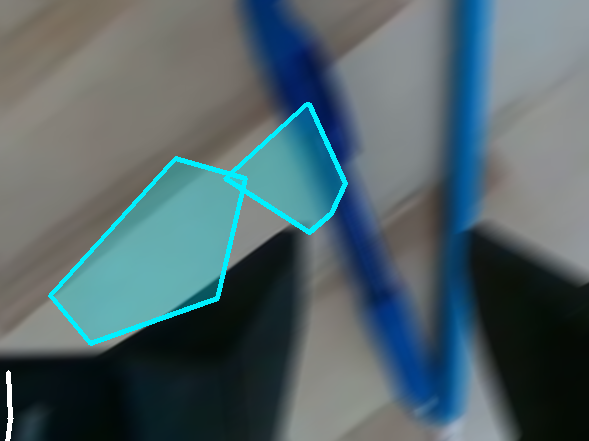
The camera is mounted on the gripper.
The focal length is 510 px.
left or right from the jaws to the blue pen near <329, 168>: left
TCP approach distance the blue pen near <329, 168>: 3.3 cm
